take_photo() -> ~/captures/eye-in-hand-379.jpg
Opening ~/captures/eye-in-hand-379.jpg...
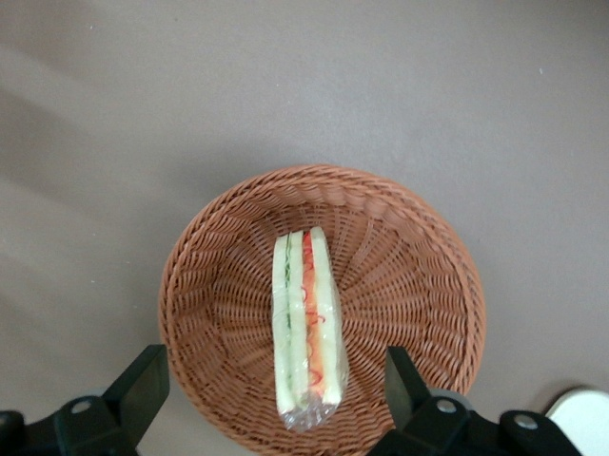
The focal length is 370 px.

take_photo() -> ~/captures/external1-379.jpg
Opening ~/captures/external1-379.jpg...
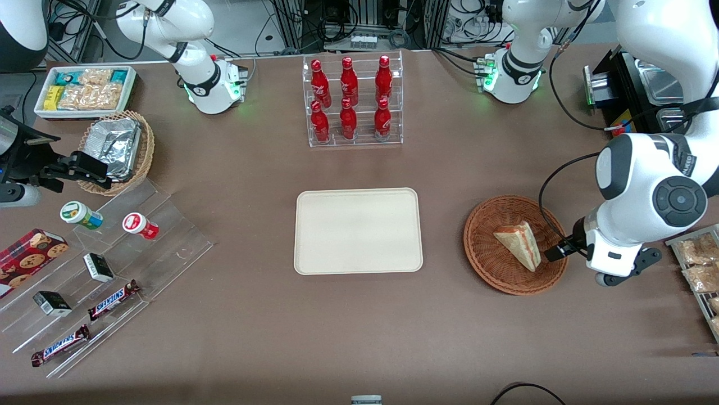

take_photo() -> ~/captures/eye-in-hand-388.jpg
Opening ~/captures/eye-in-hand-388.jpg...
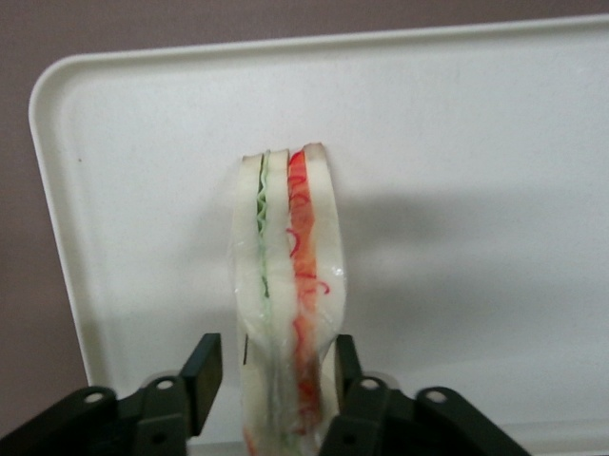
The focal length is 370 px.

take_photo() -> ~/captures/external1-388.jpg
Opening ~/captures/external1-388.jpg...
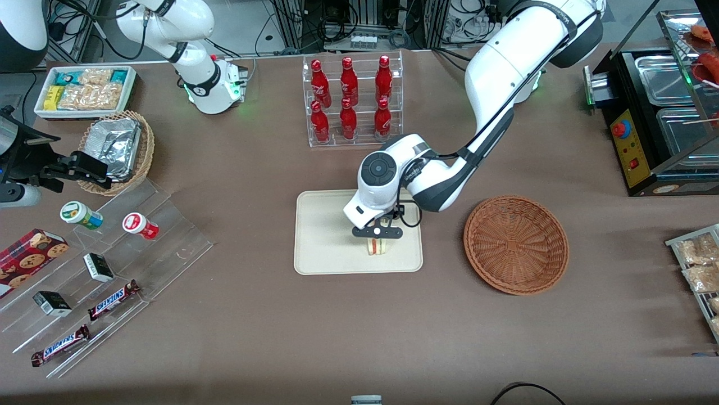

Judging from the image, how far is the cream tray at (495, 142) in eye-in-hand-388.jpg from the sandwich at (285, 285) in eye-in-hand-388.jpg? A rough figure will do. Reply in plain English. Close to 6 inches.
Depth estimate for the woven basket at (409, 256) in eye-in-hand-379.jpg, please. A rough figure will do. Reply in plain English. The camera is 14 inches from the woven basket at (409, 256) in eye-in-hand-379.jpg.
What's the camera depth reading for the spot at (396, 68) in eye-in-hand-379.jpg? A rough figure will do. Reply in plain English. I'd estimate 13 inches.
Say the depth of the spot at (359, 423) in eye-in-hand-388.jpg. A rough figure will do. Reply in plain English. About 4 inches.
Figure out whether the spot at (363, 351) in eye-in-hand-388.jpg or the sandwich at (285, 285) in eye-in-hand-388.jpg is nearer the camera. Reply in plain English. The sandwich at (285, 285) in eye-in-hand-388.jpg, I think.
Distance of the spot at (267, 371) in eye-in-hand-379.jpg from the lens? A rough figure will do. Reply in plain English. I'd estimate 15 inches.
